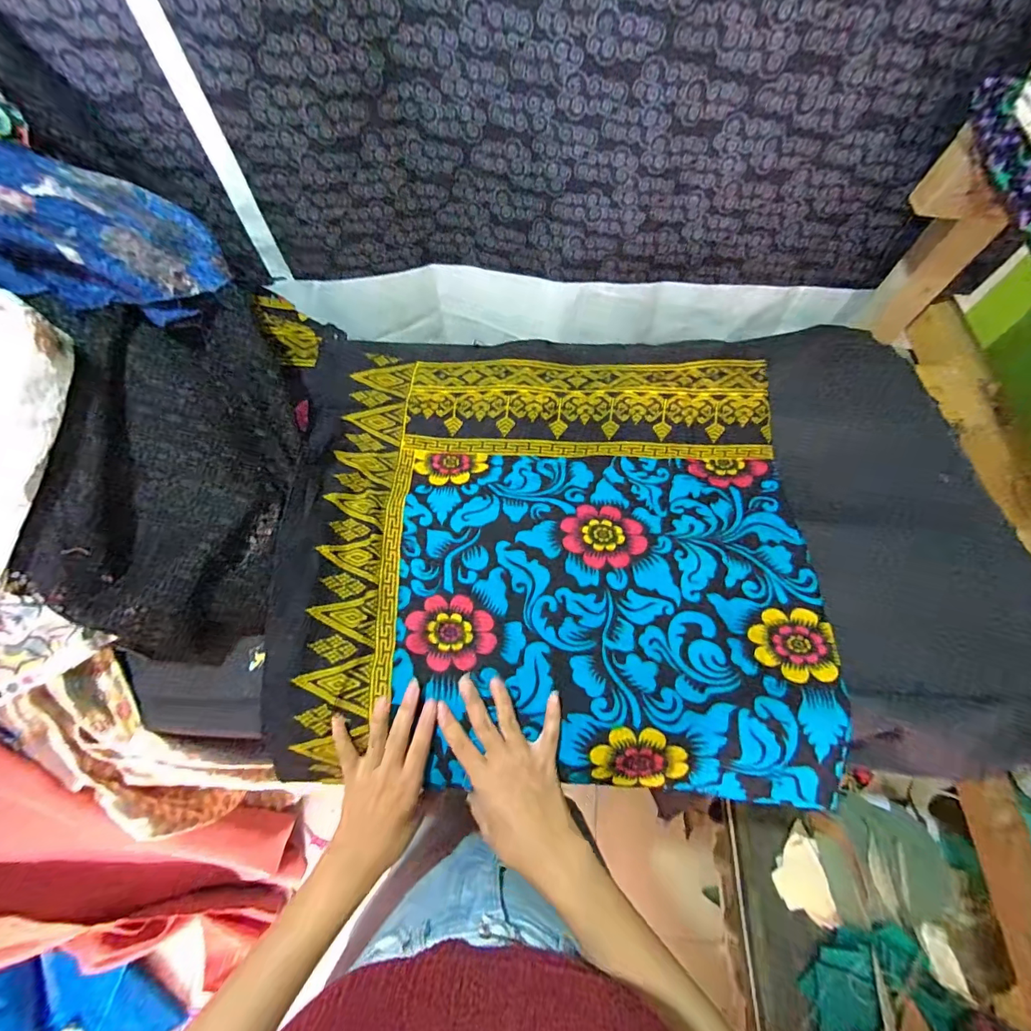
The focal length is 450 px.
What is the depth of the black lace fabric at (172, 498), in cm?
42.6
